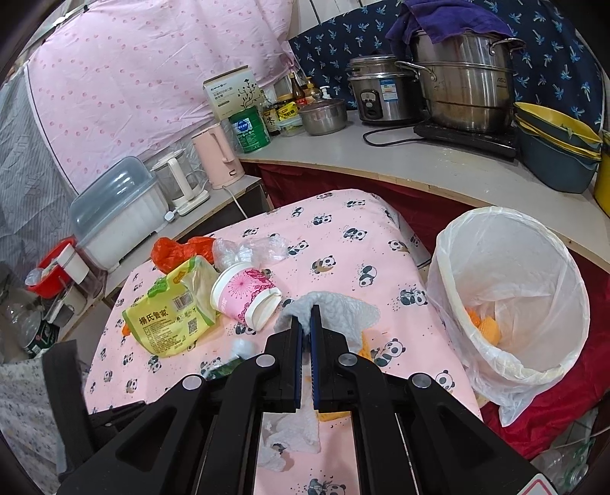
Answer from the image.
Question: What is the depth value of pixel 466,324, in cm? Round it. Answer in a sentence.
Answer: The camera is separated from pixel 466,324 by 18 centimetres.

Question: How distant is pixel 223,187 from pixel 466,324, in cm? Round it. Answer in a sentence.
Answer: In the real scene, pixel 466,324 and pixel 223,187 are separated by 89 centimetres, point to point.

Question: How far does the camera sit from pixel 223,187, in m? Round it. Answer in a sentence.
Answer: In camera coordinates, pixel 223,187 has a depth of 0.85 metres.

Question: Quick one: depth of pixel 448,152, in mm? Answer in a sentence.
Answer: Pixel 448,152 is at a depth of 443 millimetres.

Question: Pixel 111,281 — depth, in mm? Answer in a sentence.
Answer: The camera is separated from pixel 111,281 by 623 millimetres.

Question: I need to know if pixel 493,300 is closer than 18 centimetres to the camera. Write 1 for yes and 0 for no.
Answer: 0

